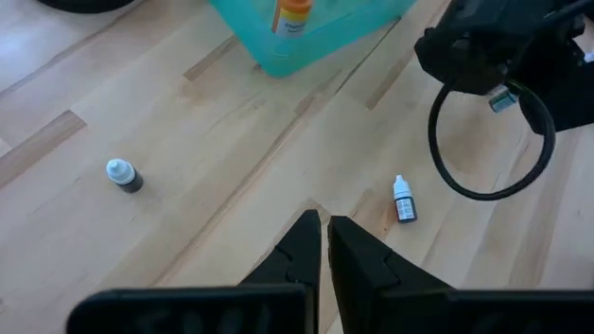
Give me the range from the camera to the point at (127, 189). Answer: About 255 millimetres
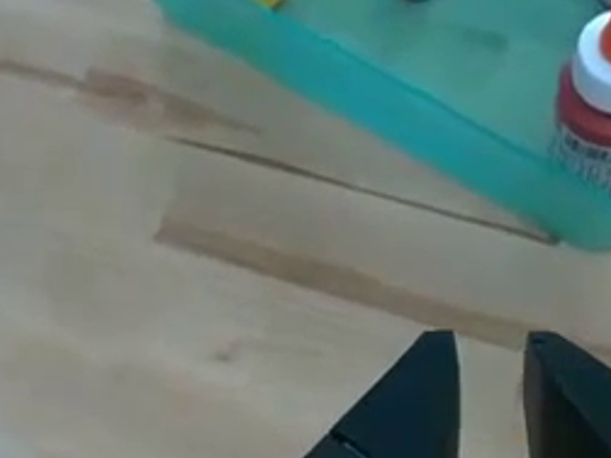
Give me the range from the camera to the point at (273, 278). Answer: About 313 millimetres
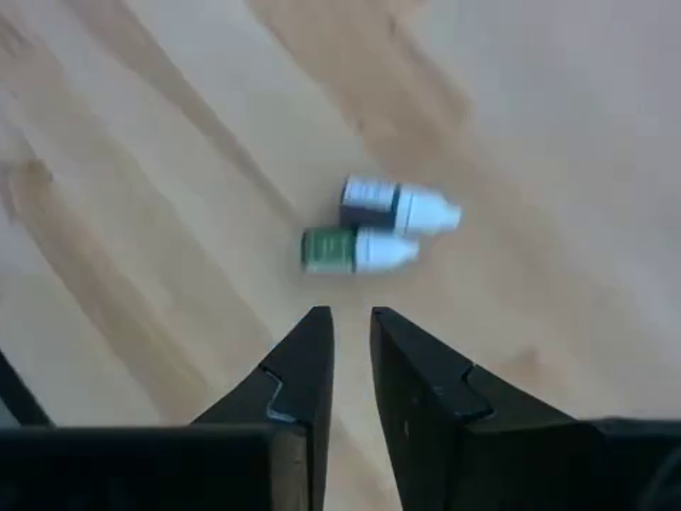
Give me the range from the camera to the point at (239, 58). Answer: About 210 millimetres
